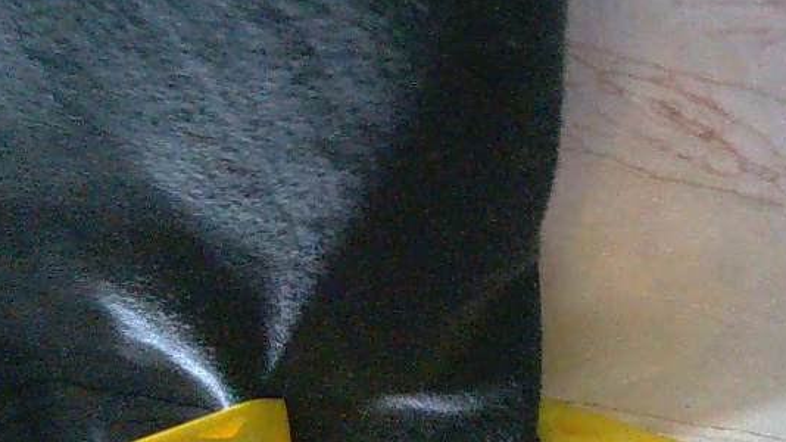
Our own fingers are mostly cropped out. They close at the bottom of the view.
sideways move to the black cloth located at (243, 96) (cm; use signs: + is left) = 2
